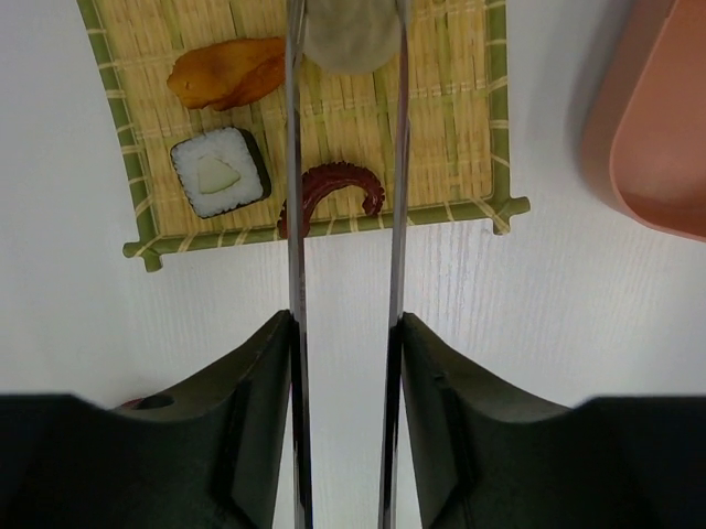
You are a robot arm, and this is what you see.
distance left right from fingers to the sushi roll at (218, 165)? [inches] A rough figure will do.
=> 3 inches to the left
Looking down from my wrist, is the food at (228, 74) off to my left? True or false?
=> true
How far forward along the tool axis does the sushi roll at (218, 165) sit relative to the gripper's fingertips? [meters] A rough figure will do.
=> 0.10 meters
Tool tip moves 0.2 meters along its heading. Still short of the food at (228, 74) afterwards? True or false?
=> false
